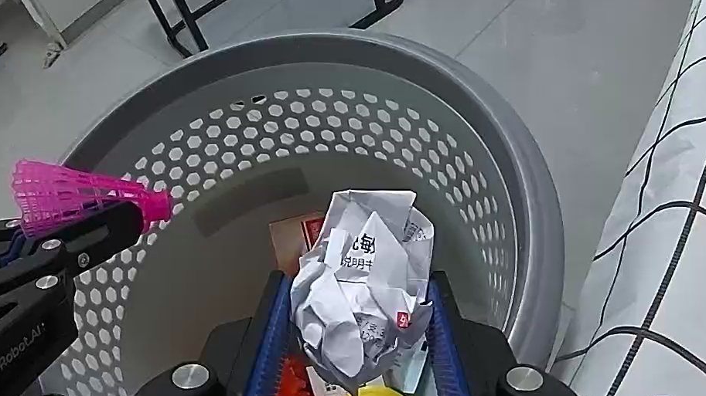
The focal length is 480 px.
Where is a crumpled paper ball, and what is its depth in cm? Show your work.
Position in the image: (363, 279)
Edge pixels: (292, 290), (428, 293)
Size in the image = sqrt((428 - 292)**2 + (293 - 290)**2) = 136 px
Actual size ~ 3.2 cm
Distance = focal length * actual size / size in the image = 480 * 3.2 / 136 = 11.3 cm
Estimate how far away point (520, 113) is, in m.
1.129
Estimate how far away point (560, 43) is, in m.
1.253
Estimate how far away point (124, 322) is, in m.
0.266
